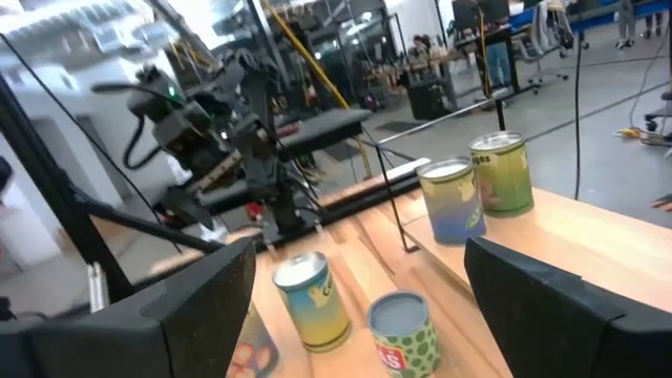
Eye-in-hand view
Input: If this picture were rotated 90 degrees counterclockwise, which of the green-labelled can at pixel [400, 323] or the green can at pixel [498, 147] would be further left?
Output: the green can
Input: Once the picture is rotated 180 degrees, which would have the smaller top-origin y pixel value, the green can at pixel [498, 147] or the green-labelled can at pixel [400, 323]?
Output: the green-labelled can
